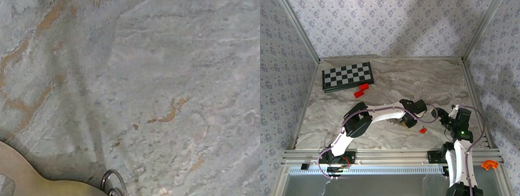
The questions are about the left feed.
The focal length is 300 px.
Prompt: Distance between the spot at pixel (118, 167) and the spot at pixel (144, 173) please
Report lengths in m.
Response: 0.009

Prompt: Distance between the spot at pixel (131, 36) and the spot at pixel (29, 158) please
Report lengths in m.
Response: 0.056

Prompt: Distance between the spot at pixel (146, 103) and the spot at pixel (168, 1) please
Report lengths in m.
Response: 0.033

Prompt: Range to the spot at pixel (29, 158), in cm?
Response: 10.5

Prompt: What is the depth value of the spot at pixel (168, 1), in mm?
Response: 97

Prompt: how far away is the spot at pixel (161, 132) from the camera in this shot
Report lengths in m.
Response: 0.107

